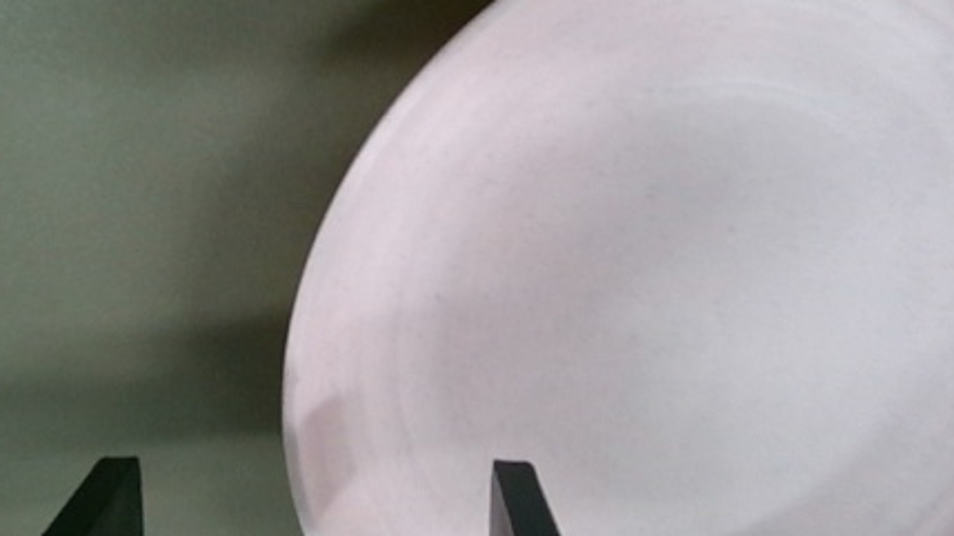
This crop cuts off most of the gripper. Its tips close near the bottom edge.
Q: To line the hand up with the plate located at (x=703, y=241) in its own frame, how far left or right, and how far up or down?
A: 87 mm to the right and 51 mm up
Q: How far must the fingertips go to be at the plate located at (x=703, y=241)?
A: 107 mm
